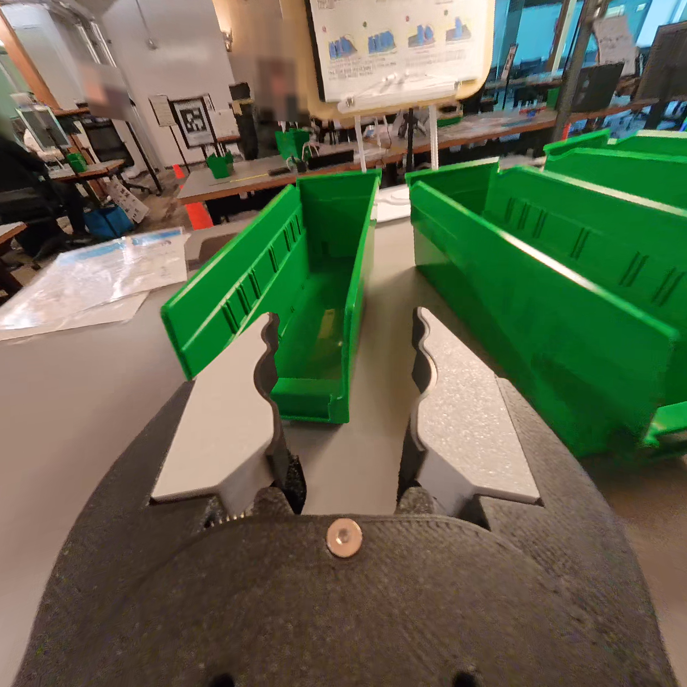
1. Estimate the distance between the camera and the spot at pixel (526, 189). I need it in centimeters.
about 27.7 cm
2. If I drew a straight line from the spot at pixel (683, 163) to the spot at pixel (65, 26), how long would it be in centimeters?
about 792.1 cm
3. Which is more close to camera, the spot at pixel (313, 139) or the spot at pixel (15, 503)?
the spot at pixel (15, 503)
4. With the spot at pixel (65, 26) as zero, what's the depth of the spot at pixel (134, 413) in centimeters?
about -426.8 cm
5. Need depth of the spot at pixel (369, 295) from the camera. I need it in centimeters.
about 32.6 cm
